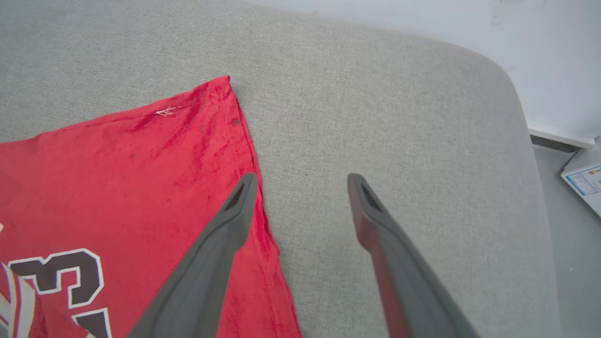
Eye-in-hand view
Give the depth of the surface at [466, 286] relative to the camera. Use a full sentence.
Along the camera's viewing axis, the surface at [466, 286] is 20 centimeters out.
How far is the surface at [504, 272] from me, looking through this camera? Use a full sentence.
From the viewpoint of this photo, the surface at [504, 272] is 21 centimeters away.
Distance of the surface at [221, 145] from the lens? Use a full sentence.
The distance between the lens and the surface at [221, 145] is 23 centimeters.
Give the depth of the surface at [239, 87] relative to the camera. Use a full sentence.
The estimated depth of the surface at [239, 87] from the camera is 27 centimeters.
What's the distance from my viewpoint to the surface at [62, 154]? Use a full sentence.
Measured from the camera, the surface at [62, 154] is 23 centimeters away.
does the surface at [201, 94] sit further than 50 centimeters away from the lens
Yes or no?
no
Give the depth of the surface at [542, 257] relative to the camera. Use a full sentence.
The distance between the lens and the surface at [542, 257] is 22 centimeters.
